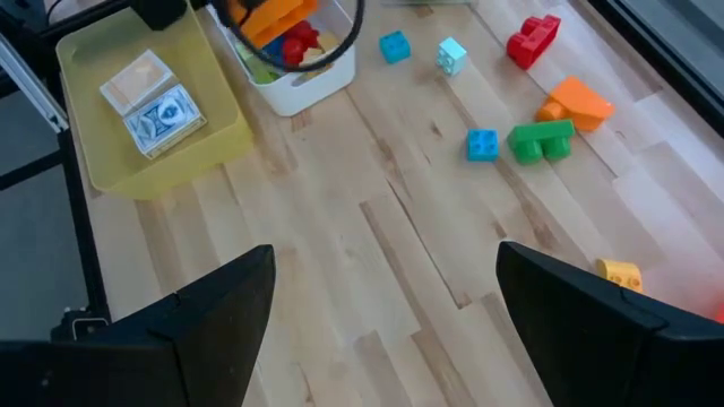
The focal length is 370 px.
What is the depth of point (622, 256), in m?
0.386
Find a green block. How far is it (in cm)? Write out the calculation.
Pixel: (539, 139)
Edge pixels: (510, 146), (569, 138)
Apparent size = sqrt((569 - 510)^2 + (146 - 138)^2) = 60 px
True size ≈ 6.3 cm
Depth = focal length * true size / apparent size = 370 * 6.3 / 60 = 38.9 cm
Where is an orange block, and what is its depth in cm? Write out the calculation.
Pixel: (574, 103)
Edge pixels: (549, 94), (596, 128)
Apparent size = sqrt((596 - 549)^2 + (128 - 94)^2) = 58 px
True size ≈ 6.7 cm
Depth = focal length * true size / apparent size = 370 * 6.7 / 58 = 42.7 cm
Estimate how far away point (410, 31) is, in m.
0.513
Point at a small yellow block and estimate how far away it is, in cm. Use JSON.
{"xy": [622, 273], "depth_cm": 36.2}
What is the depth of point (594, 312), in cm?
6.9
